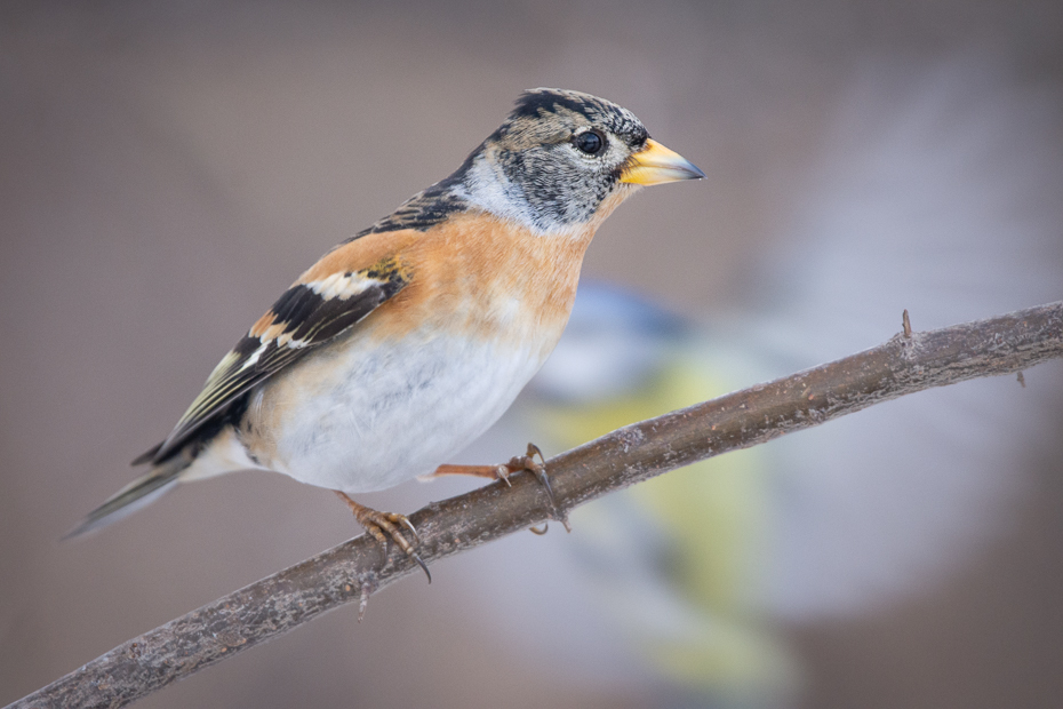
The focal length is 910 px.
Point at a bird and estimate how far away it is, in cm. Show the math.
Pixel: (415, 321)
Opposite edges: (72, 532), (644, 129)
Span in the image = sqrt((644 - 72)^2 + (532 - 129)^2) = 700 px
Physical span ≈ 13.3 cm
Depth = focal length * physical span / span in the image = 910 * 13.3 / 700 = 17.3 cm
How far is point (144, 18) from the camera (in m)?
0.221
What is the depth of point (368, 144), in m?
0.236
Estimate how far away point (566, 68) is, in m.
0.235
